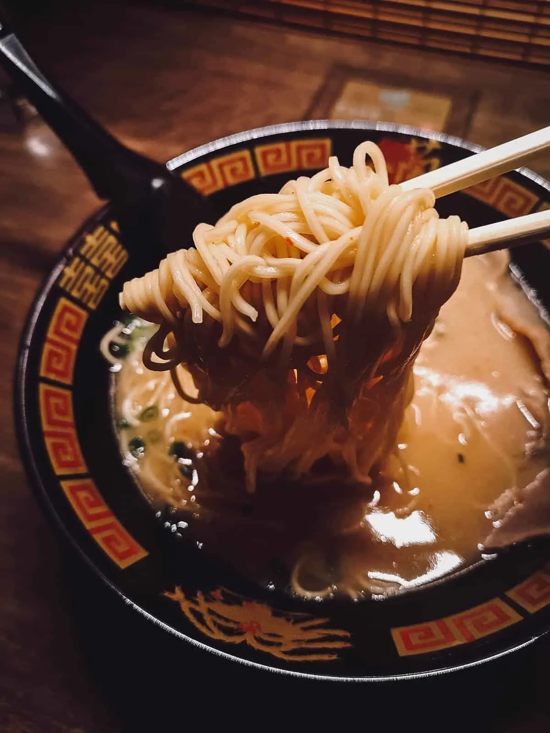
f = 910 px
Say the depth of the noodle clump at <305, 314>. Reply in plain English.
In camera coordinates, the noodle clump at <305, 314> has a depth of 26.4 centimetres.
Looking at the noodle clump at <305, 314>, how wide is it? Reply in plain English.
To grasp the noodle clump at <305, 314>, the gripper must open about 9.0 centimetres.
